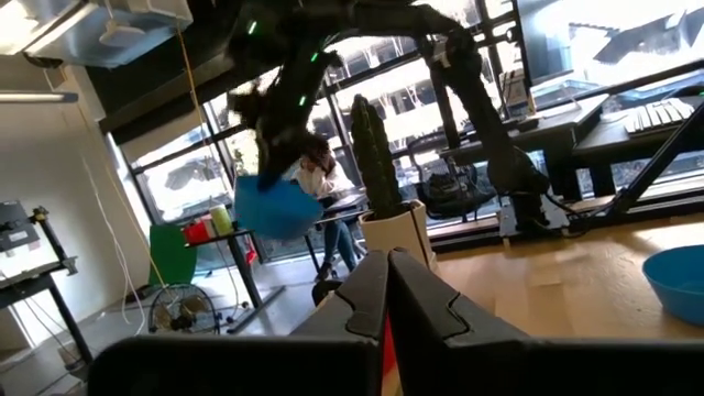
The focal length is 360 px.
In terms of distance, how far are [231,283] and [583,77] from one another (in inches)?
144.45

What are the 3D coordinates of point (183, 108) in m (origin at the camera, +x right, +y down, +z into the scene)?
(-1.837, -0.995, 3.775)

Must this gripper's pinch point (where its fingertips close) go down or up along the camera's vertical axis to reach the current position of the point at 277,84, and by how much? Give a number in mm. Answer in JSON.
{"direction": "up", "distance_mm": 176}

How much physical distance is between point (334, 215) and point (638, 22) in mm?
2673

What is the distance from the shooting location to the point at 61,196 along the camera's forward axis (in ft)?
11.917

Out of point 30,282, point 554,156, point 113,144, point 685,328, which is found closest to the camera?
point 685,328

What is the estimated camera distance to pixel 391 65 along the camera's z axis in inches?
126.42

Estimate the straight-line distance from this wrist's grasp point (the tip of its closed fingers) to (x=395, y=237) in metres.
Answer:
0.549

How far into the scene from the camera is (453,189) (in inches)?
109.03

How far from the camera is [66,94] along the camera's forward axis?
3.658m

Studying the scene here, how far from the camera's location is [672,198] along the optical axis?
642 mm

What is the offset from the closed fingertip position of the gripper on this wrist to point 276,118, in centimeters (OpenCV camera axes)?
(-11.8, -13.3, 37.7)

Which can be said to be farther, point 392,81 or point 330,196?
point 392,81

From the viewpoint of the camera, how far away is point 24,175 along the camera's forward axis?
342.1cm

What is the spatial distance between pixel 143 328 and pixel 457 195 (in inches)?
119.99

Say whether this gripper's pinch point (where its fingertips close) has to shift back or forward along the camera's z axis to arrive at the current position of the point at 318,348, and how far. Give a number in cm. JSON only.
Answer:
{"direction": "back", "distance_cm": 7.5}

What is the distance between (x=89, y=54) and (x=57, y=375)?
271.2 cm

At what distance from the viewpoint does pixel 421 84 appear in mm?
3168

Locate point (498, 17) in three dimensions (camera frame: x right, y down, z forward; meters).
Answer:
(1.125, -1.447, 2.766)

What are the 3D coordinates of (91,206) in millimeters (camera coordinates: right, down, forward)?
(-2872, 51, 3840)

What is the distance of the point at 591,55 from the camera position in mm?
2754

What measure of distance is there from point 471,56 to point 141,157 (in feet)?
14.549

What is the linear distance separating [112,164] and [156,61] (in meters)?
1.349

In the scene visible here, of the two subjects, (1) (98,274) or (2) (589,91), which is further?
(1) (98,274)

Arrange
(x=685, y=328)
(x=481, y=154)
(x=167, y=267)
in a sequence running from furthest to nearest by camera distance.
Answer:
(x=167, y=267) > (x=481, y=154) > (x=685, y=328)

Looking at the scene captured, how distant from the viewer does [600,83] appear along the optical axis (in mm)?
2778

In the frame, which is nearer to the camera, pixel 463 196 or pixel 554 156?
pixel 554 156
